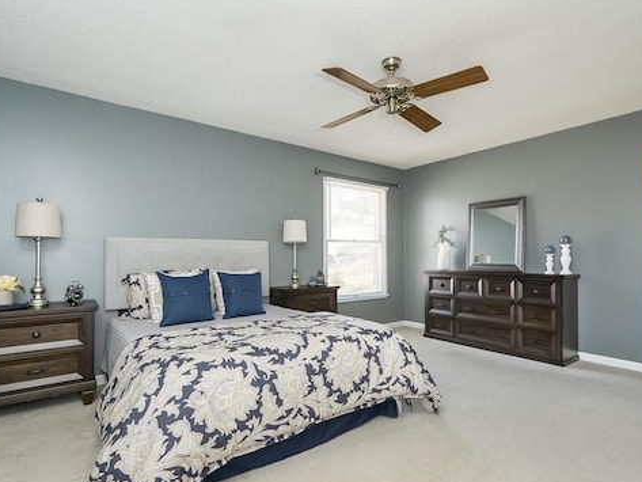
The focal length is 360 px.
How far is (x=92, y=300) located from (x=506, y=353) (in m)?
4.49

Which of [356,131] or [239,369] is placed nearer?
[239,369]

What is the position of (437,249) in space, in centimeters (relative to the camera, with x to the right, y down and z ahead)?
(183, 14, 567)

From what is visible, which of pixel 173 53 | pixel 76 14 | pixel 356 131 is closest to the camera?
pixel 76 14

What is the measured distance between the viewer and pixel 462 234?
5396 mm

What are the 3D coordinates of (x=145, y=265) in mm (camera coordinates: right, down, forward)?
(-1760, 256, 3707)

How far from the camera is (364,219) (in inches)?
230

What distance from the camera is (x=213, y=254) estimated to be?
4.12 meters

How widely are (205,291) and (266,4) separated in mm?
2199

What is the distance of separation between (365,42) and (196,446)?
265 cm

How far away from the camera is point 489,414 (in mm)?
2648

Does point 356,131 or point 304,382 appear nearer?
point 304,382

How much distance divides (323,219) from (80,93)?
3007 millimetres

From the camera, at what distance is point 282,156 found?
485 cm

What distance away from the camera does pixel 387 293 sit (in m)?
5.94

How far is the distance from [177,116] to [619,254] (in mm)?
5017

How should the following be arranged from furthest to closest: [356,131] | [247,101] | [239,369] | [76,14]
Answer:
1. [356,131]
2. [247,101]
3. [76,14]
4. [239,369]

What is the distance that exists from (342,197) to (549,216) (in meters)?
2.77

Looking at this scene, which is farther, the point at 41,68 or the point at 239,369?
the point at 41,68

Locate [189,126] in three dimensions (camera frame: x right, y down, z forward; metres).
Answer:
(-1.44, -1.24, 4.11)

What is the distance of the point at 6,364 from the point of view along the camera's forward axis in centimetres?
270

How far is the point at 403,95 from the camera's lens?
2.57 m

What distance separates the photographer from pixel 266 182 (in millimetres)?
4675
